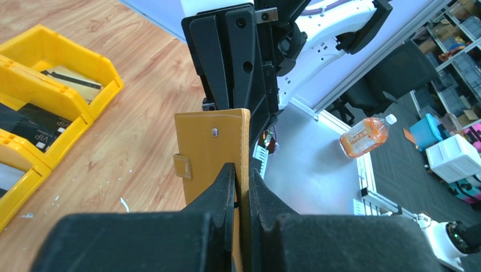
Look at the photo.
If a marble started at the orange drink bottle at pixel (365, 133) and rolled straight toward the right edge of the photo, would it cross the photo's centre line?
A: yes
B: no
B
Someone directly behind the camera, looking where it looks, wants to face the orange drink bottle at pixel (365, 133). Should they turn left or right?
A: left
B: right
B
